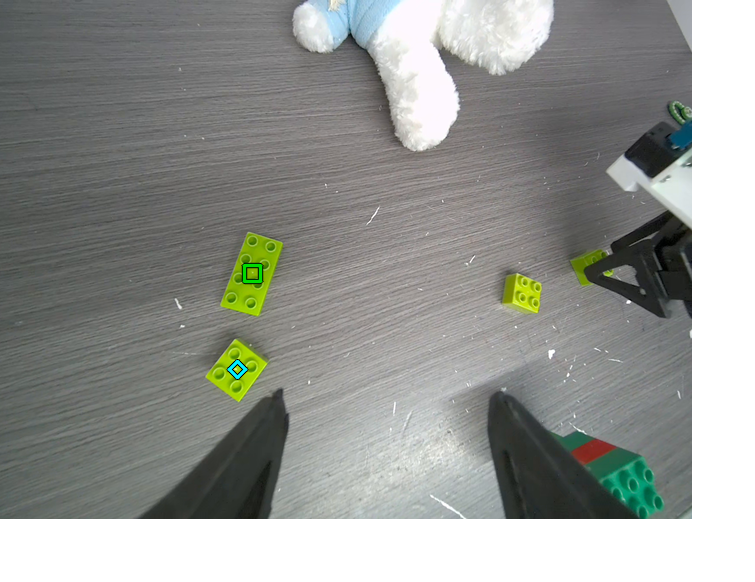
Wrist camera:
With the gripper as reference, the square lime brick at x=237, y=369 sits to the left.
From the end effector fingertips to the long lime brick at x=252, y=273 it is 19.5 centimetres.
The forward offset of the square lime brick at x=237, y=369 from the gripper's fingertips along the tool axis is 9.8 centimetres.
